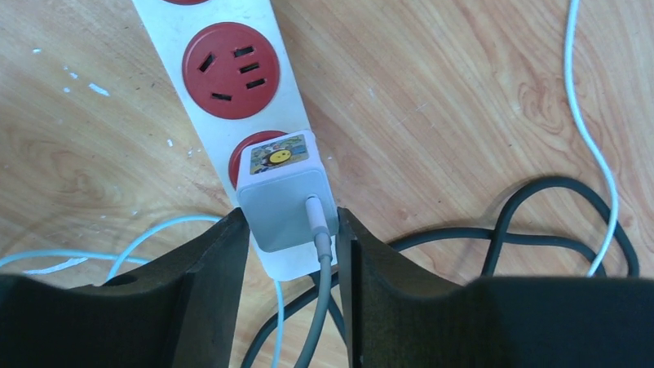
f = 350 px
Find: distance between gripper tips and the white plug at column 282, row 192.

3.0 cm

